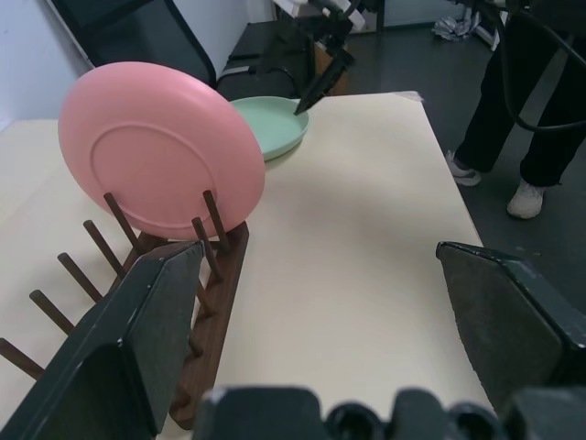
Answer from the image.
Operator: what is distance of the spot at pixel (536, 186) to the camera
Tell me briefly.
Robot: The depth of the spot at pixel (536, 186) is 1312 mm.
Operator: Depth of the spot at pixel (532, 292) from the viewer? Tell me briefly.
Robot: The depth of the spot at pixel (532, 292) is 68 mm.
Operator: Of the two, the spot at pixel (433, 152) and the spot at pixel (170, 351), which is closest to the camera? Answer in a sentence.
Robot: Of the spot at pixel (433, 152) and the spot at pixel (170, 351), nearest the camera position is the spot at pixel (170, 351).
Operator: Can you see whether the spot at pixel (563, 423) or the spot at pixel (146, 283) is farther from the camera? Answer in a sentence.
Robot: Of the spot at pixel (563, 423) and the spot at pixel (146, 283), the more distant from the viewpoint is the spot at pixel (146, 283).
